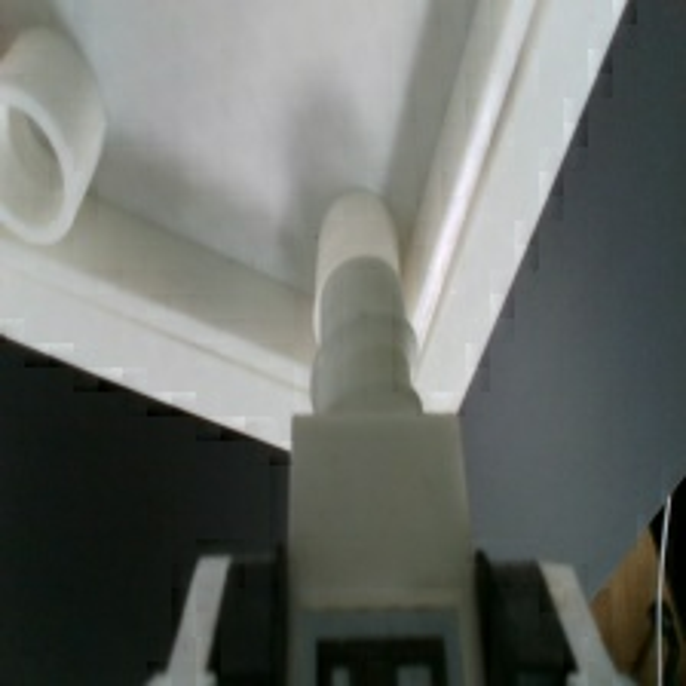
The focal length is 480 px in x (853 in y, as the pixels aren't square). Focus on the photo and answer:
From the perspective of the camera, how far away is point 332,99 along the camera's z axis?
170mm

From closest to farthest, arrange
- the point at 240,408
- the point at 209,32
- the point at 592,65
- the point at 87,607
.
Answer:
the point at 592,65, the point at 209,32, the point at 240,408, the point at 87,607

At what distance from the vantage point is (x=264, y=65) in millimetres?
166

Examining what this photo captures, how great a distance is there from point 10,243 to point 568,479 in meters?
0.25

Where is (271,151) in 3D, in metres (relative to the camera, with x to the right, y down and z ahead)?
(-0.028, -0.038, 0.177)

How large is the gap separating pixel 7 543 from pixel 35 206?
0.16 metres

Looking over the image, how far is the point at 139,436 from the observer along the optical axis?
9.38 inches

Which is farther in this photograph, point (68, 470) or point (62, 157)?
point (68, 470)

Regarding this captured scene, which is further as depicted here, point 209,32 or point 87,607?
point 87,607

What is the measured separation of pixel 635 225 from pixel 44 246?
222 mm

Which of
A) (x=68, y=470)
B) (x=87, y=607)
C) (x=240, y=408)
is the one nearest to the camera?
(x=240, y=408)

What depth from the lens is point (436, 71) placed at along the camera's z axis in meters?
0.17

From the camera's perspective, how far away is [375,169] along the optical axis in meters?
0.18

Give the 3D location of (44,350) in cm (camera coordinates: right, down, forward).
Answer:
(-11.2, 0.3, 18.0)

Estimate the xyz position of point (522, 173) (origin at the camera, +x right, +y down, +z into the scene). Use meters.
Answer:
(0.055, -0.029, 0.152)

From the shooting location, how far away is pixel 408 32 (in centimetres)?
16.1

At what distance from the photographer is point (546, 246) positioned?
0.652ft

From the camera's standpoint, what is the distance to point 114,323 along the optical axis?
0.18 meters

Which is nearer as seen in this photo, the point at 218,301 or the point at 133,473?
the point at 218,301

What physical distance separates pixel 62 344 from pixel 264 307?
7.4 cm

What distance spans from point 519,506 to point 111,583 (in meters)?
0.23

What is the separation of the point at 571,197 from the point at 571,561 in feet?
0.46

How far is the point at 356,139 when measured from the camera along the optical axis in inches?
6.89
